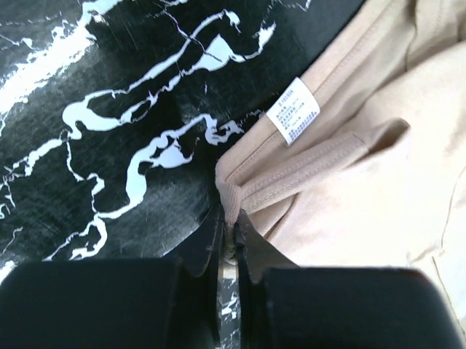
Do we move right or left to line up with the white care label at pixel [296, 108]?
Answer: right
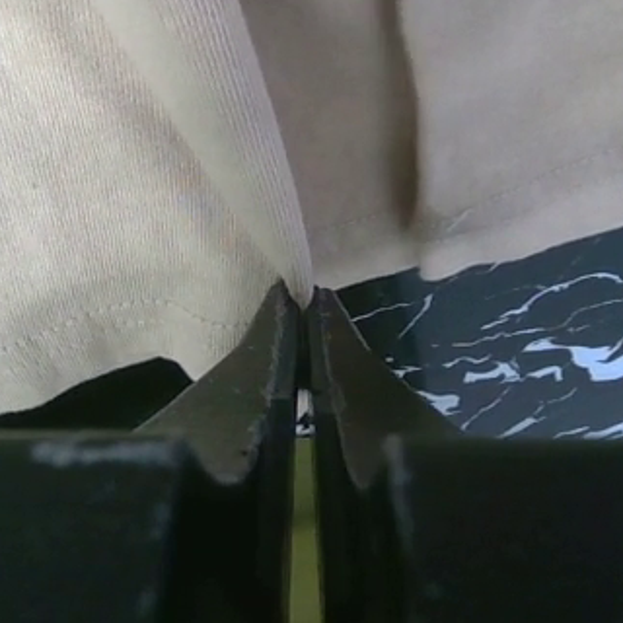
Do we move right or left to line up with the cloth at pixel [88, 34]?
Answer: left
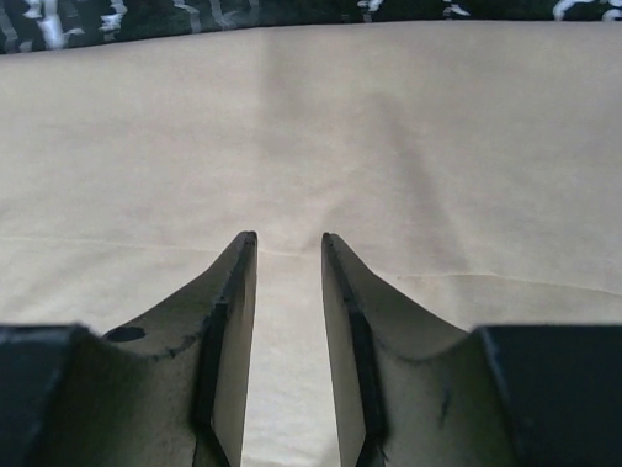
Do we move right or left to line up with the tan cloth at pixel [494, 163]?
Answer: right
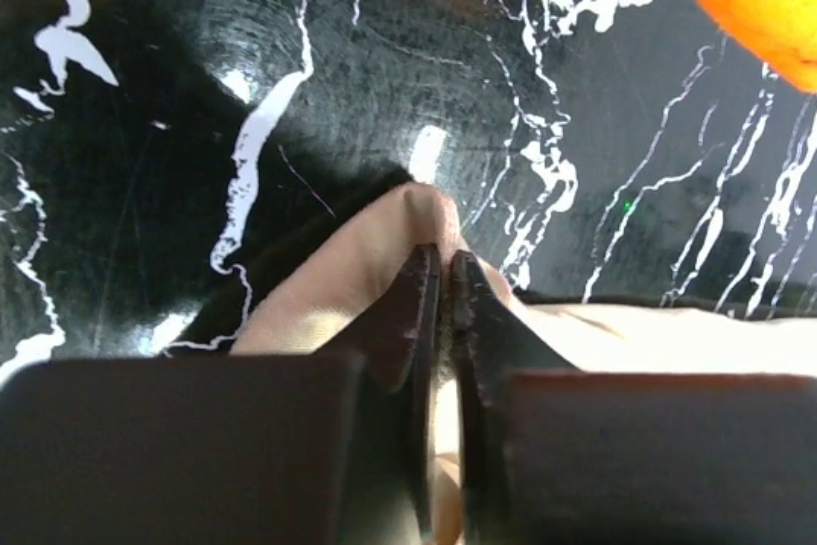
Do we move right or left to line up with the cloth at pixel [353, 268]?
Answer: left
